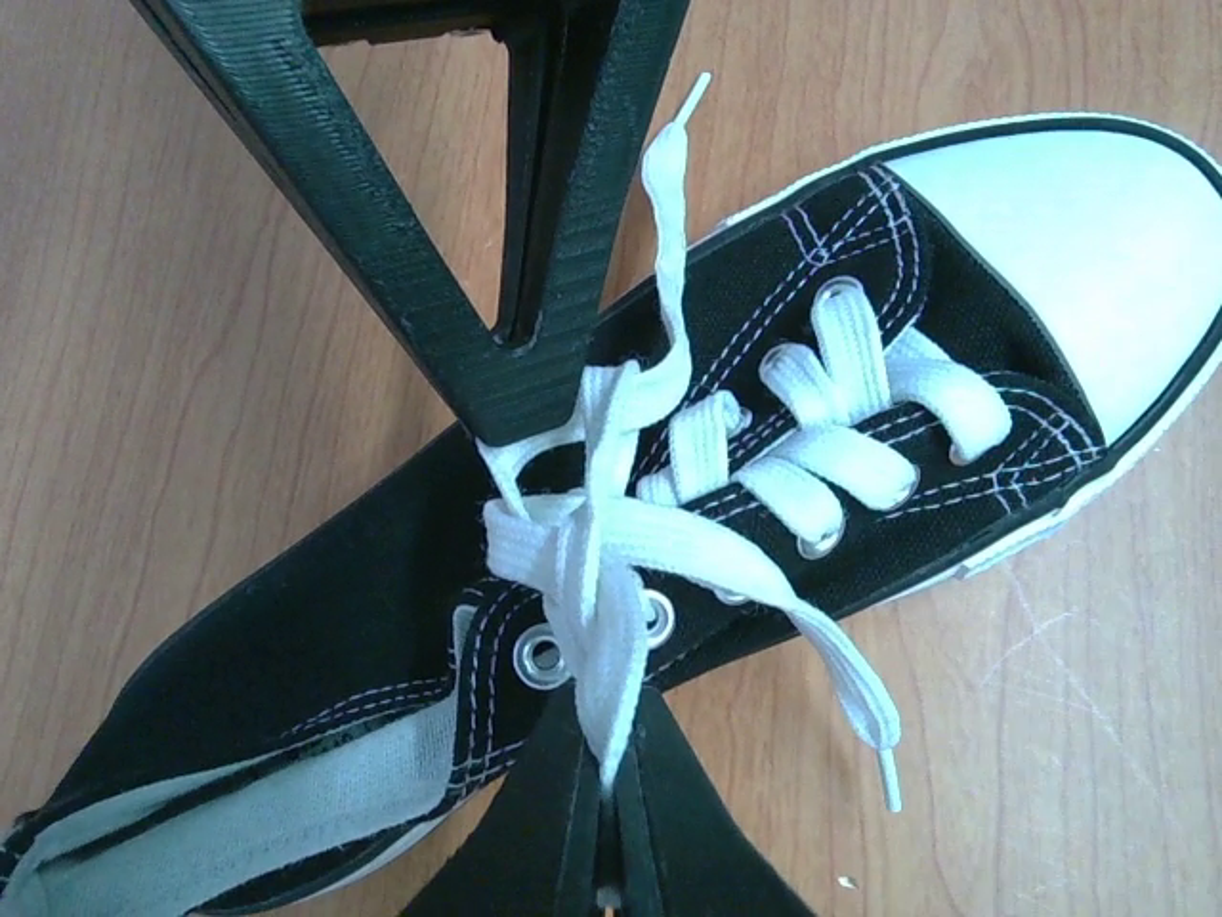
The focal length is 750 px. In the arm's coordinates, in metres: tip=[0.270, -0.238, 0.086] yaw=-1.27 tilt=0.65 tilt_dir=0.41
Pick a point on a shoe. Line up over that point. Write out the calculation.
Shoe: pixel (940, 339)
Going straight down, the gripper lands at: (609, 732)
Offset right in the picture ≈ 0.059 m
Offset up in the picture ≈ 0.064 m
Picture right, in the arm's axes = (cos(yaw), sin(yaw)) = (cos(-1.27), sin(-1.27)) = (0.296, -0.955)
Picture up, in the arm's axes = (-sin(yaw), cos(yaw)) = (0.955, 0.296)
Move = offset right × picture right + offset up × picture up = 0.059 × (0.296, -0.955) + 0.064 × (0.955, 0.296) = (0.079, -0.037) m
New position = tip + move = (0.270, -0.238) + (0.079, -0.037) = (0.349, -0.275) m
Length of the move = √(0.079² + (-0.037)²) = 0.087 m
Lined up already (within 0.02 m)? 0.087 ≥ 0.02, so no
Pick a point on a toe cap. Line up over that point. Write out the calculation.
Toe cap: pixel (1096, 220)
Going straight down, the gripper lands at: (609, 732)
Offset right in the picture ≈ 0.088 m
Offset up in the picture ≈ 0.086 m
Picture right, in the arm's axes = (cos(yaw), sin(yaw)) = (cos(-1.27), sin(-1.27)) = (0.296, -0.955)
Picture up, in the arm's axes = (-sin(yaw), cos(yaw)) = (0.955, 0.296)
Move = offset right × picture right + offset up × picture up = 0.088 × (0.296, -0.955) + 0.086 × (0.955, 0.296) = (0.108, -0.059) m
New position = tip + move = (0.270, -0.238) + (0.108, -0.059) = (0.378, -0.297) m
Length of the move = √(0.108² + (-0.059)²) = 0.123 m
Lined up already (within 0.02 m)? 0.123 ≥ 0.02, so no
